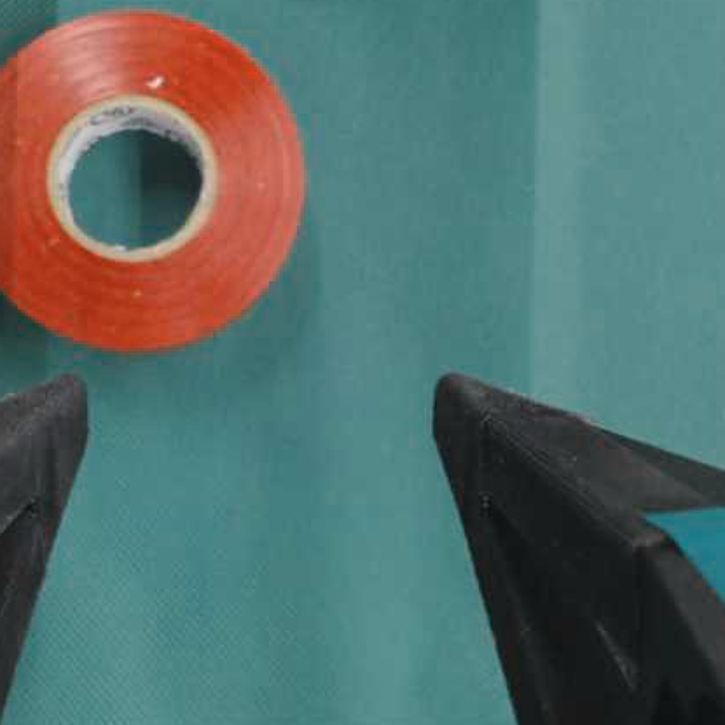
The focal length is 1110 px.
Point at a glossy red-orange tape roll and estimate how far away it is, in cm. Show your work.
Pixel: (103, 75)
Opposite edges: (134, 11), (134, 350)
Size in pixels = 350 - 11 = 339 px
True size ≈ 7.4 cm
Distance = focal length * true size / size in pixels = 1110 * 7.4 / 339 = 24.2 cm
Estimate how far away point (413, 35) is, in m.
0.265
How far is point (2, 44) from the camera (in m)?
0.259
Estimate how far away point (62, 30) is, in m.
0.241
